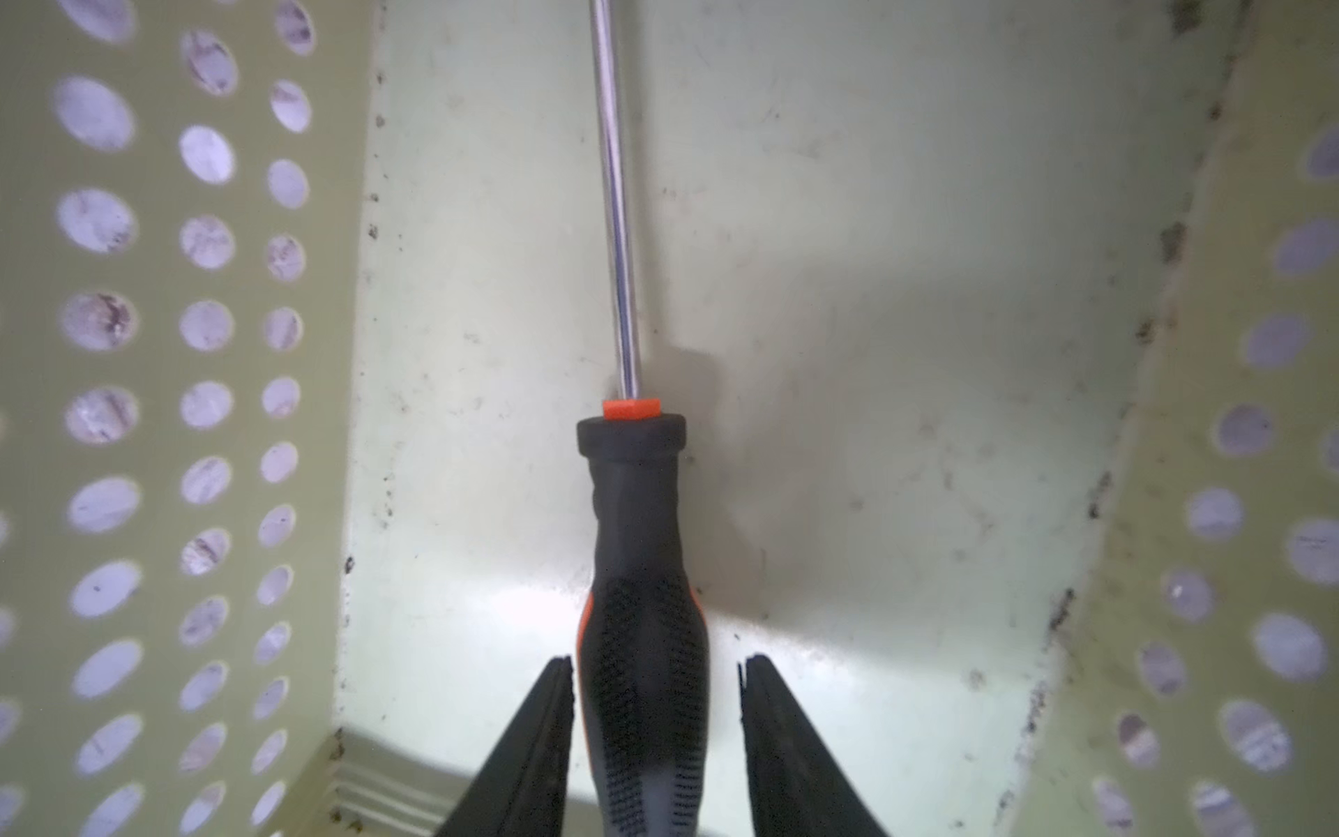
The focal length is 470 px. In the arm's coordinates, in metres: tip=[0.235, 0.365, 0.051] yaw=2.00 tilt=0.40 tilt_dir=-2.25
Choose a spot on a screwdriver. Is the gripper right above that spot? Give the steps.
Screwdriver: at (642, 637)
Spot straight below the gripper: (652, 681)
Gap right in the picture: about -0.003 m
Gap up in the picture: about 0.007 m
Picture right, in the arm's axes = (cos(yaw), sin(yaw)) = (cos(2.00), sin(2.00)) = (-0.416, 0.909)
Picture up, in the arm's axes = (-sin(yaw), cos(yaw)) = (-0.909, -0.416)
Move = gap right * picture right + gap up * picture up = -0.003 * (-0.416, 0.909) + 0.007 * (-0.909, -0.416) = (-0.005, -0.006) m
New position = tip + move = (0.235, 0.365) + (-0.005, -0.006) = (0.230, 0.359) m
Distance to move = sqrt((-0.005)^2 + (-0.006)^2) = 0.008 m
Lined up (within 0.02 m)? 0.008 < 0.02, so yes
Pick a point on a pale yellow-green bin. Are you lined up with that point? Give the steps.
Pale yellow-green bin: at (182, 363)
Spot straight below the gripper: (652, 681)
Gap right in the picture: about -0.088 m
Gap up in the picture: about 0.060 m
Picture right, in the arm's axes = (cos(yaw), sin(yaw)) = (cos(2.00), sin(2.00)) = (-0.416, 0.909)
Picture up, in the arm's axes = (-sin(yaw), cos(yaw)) = (-0.909, -0.416)
Move = gap right * picture right + gap up * picture up = -0.088 * (-0.416, 0.909) + 0.060 * (-0.909, -0.416) = (-0.018, -0.105) m
New position = tip + move = (0.235, 0.365) + (-0.018, -0.105) = (0.217, 0.260) m
Distance to move = sqrt((-0.018)^2 + (-0.105)^2) = 0.107 m
Lined up (within 0.02 m)? 0.107 >= 0.02, so no
